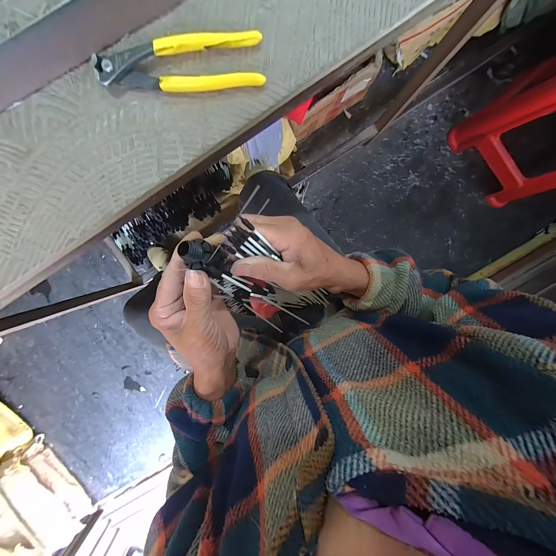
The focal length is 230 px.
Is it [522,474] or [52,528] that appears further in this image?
[52,528]

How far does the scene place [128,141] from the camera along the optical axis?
0.250 metres

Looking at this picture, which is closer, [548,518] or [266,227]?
[548,518]

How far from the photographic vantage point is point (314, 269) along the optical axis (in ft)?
0.685

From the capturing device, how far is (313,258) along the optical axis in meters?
0.203

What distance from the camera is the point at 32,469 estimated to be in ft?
3.737

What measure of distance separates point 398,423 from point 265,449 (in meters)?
0.104

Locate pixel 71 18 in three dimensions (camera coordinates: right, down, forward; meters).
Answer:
(-0.193, -0.243, 0.219)

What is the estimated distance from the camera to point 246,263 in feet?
0.637

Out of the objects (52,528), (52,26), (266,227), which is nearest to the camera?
(266,227)

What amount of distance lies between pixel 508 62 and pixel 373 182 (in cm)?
83.7

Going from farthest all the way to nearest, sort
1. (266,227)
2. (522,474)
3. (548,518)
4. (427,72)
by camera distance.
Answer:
(427,72)
(266,227)
(522,474)
(548,518)

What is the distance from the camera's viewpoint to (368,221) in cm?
107.6

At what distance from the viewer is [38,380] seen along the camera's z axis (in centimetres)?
121.1

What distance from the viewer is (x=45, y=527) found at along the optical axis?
1094 mm

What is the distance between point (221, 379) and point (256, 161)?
0.764 m

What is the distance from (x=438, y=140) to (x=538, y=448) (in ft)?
4.300

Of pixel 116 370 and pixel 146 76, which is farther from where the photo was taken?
pixel 116 370

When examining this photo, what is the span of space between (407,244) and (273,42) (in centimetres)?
106.4

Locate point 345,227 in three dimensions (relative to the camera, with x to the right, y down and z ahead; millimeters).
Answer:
(310, -232, 1073)

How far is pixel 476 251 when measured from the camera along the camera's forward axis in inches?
45.21

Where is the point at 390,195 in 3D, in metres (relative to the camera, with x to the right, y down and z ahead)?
(0.516, -0.377, 1.066)

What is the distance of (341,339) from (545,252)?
1.530 m
